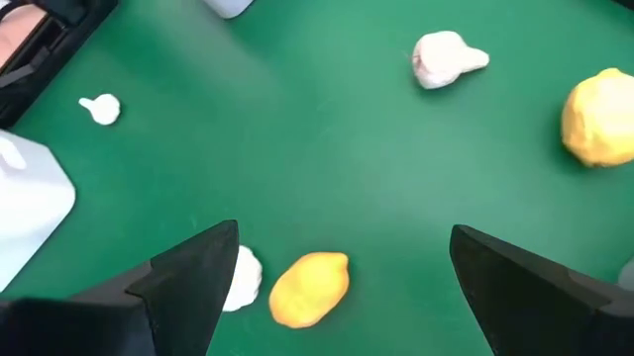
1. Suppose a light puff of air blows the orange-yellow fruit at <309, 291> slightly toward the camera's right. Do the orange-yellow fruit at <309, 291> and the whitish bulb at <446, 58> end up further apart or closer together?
Closer together.
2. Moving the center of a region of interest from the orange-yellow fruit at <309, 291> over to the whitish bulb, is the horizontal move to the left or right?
Right.
